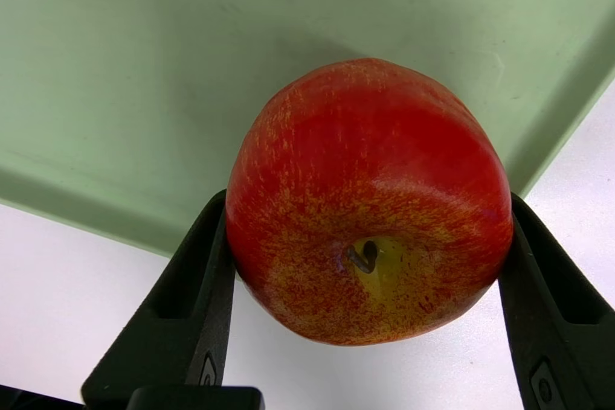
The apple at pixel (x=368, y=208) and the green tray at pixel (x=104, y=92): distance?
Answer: 5 inches.
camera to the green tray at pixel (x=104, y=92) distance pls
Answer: 6 inches.
